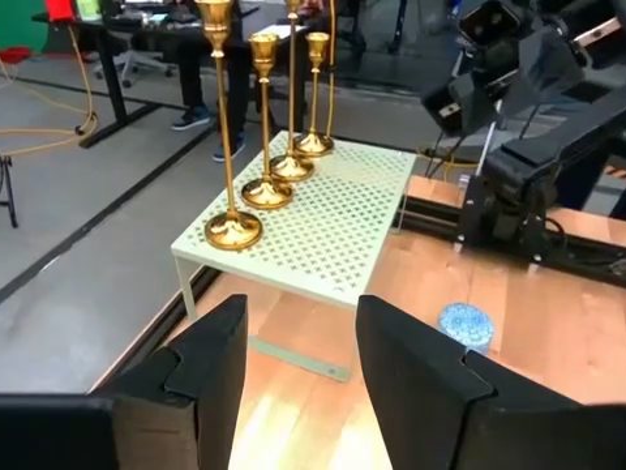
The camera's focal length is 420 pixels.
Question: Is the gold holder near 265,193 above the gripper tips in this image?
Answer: yes

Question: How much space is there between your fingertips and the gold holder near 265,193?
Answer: 43 cm

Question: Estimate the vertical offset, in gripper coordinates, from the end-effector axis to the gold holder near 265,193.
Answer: 7 cm down

